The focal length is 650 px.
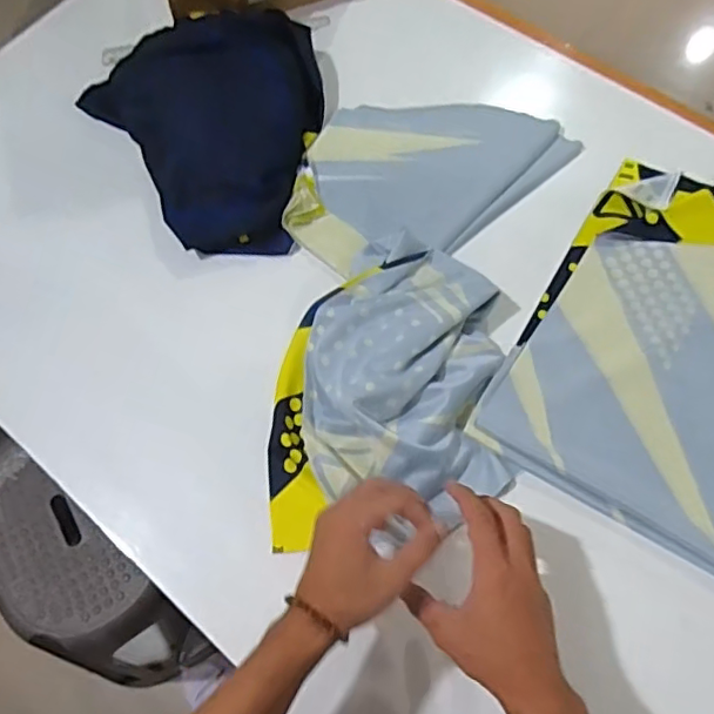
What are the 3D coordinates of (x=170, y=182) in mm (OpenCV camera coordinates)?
(-212, -197, 755)

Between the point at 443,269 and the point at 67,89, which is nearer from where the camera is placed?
the point at 443,269

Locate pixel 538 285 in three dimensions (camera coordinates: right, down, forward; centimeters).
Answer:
(19.4, -7.5, 70.8)

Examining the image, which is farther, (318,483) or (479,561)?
(318,483)

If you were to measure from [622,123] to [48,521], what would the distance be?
95.1 cm

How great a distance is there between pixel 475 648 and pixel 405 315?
32.2 centimetres

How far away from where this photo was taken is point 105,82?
2.734 feet

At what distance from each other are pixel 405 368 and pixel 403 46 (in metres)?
0.483

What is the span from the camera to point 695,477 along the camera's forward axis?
2.017ft

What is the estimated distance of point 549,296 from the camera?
0.702 metres

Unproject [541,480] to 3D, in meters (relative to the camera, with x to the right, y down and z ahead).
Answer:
(0.175, 0.118, 0.618)

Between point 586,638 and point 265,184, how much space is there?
57.2 cm

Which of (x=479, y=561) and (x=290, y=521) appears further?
(x=290, y=521)

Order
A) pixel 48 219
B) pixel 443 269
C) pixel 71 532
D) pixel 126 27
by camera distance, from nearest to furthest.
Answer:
pixel 443 269
pixel 48 219
pixel 126 27
pixel 71 532

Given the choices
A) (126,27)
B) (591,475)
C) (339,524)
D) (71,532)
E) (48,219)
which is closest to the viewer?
(339,524)

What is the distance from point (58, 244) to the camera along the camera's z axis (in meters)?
0.752

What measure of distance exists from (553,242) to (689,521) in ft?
1.044

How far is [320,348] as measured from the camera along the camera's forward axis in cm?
67.5

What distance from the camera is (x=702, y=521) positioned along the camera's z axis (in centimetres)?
58.5

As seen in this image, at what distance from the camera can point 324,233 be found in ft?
2.409

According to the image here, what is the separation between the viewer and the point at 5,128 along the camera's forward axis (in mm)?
819

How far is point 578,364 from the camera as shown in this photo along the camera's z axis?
2.190 feet

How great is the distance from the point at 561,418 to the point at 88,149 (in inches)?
24.46
